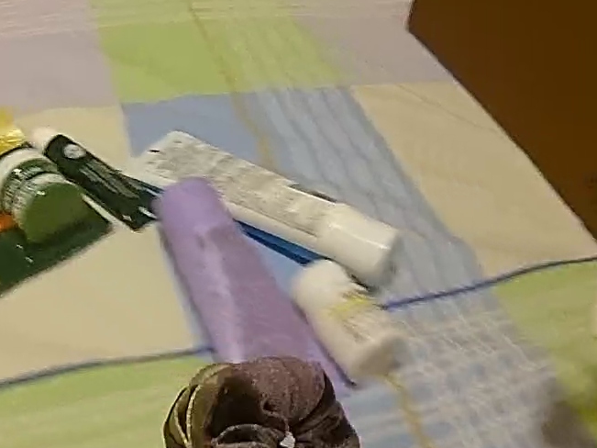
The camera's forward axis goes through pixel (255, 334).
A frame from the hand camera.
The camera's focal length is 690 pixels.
Query: in camera coordinates (x right, y down, z forward), what is the position of the small white bottle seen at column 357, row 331? use cm.
Result: (4.5, 1.1, 25.0)
